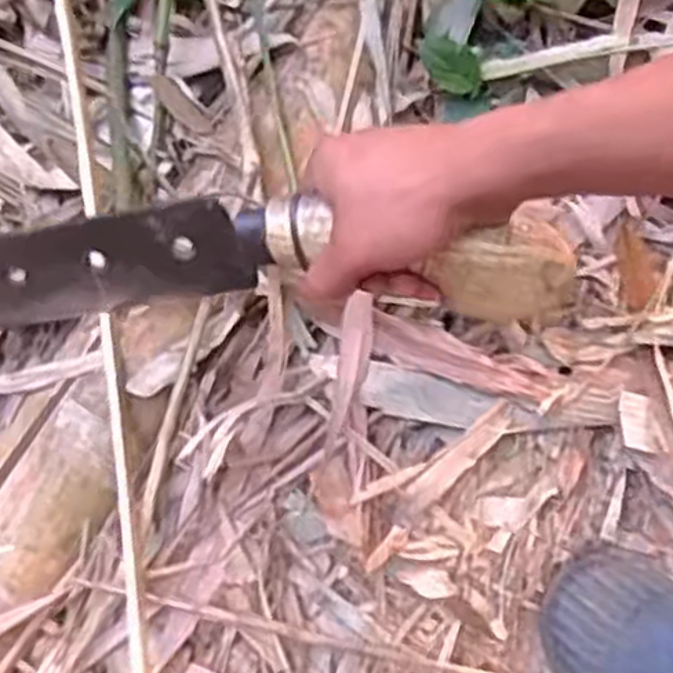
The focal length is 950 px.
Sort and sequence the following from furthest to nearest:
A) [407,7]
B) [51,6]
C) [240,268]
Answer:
[51,6], [407,7], [240,268]

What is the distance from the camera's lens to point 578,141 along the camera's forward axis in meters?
0.388

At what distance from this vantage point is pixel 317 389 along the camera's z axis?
564mm

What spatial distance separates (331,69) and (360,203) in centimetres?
20.2

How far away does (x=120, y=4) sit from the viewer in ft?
2.161

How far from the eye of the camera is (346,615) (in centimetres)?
55.2

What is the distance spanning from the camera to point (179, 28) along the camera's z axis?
0.650 m

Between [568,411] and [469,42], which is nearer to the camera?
[568,411]

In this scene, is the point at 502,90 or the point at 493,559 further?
the point at 502,90

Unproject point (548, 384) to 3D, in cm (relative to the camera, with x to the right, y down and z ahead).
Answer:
(12.2, 2.7, 55.0)

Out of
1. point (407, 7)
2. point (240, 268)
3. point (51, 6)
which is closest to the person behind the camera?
point (240, 268)

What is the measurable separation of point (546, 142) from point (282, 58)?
27.2cm

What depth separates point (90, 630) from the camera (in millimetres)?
542

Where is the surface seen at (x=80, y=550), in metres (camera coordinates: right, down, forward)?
(-0.149, 0.125, 0.553)

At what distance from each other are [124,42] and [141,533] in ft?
1.127

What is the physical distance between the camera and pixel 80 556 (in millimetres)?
552

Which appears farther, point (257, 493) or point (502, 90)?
point (502, 90)

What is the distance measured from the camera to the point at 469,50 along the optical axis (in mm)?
612

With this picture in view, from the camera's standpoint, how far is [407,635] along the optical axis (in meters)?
0.555

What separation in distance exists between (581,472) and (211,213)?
0.264 metres

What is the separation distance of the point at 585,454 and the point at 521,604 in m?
0.096

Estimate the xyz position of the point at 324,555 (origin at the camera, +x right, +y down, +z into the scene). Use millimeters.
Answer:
(-7, 125, 549)

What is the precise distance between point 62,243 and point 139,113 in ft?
0.565
